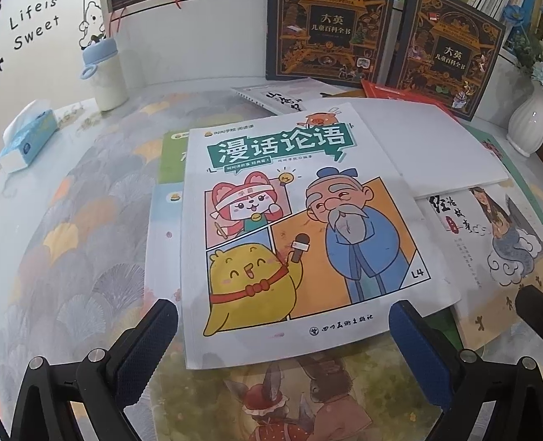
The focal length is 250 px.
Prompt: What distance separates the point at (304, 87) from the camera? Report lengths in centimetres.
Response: 35.4 cm

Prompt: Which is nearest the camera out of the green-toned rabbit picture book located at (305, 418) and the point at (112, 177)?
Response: The green-toned rabbit picture book located at (305, 418)

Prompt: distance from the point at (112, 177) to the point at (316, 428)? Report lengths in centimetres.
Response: 28.9 cm

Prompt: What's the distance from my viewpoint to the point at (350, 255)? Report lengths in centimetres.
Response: 14.9 cm

